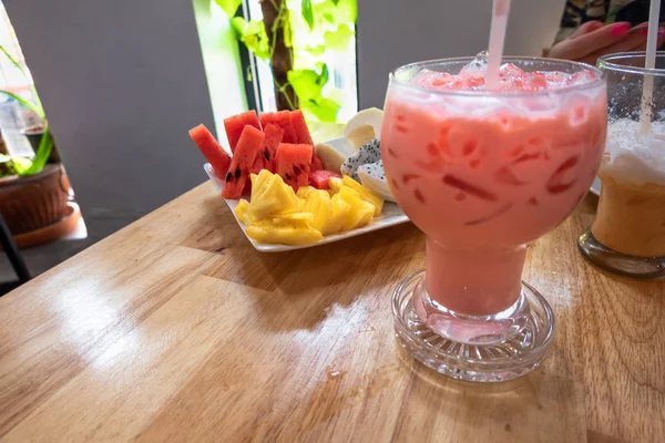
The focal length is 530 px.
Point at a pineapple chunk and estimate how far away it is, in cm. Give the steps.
Position in the image: (284, 234)
Opposite edges: (247, 232), (323, 236)
Apparent span = √((323 - 247)² + (236 - 232)²) = 76 px
True span ≈ 5.7 cm
Depth = focal length × true span / apparent span = 530 × 5.7 / 76 = 39.8 cm
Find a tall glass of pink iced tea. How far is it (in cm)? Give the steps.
Position in the image: (486, 201)
Opposite edges: (461, 378), (508, 59)
Apparent span = √((508 - 461)² + (378 - 59)²) = 322 px
True span ≈ 18.0 cm
Depth = focal length × true span / apparent span = 530 × 18.0 / 322 = 29.6 cm
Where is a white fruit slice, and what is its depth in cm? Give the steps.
Position in the image: (364, 126)
Opposite edges: (349, 141), (382, 111)
Apparent span = √((382 - 349)² + (141 - 111)²) = 45 px
True span ≈ 4.7 cm
Depth = focal length × true span / apparent span = 530 × 4.7 / 45 = 55.4 cm
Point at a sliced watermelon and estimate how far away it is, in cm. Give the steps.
Position in the image: (243, 162)
Opposite edges: (228, 197), (255, 127)
Apparent span = √((255 - 228)² + (197 - 127)²) = 75 px
True span ≈ 7.2 cm
Depth = focal length × true span / apparent span = 530 × 7.2 / 75 = 50.9 cm
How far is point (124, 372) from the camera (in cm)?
31.9
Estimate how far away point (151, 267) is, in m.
0.41
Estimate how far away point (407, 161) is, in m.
0.30
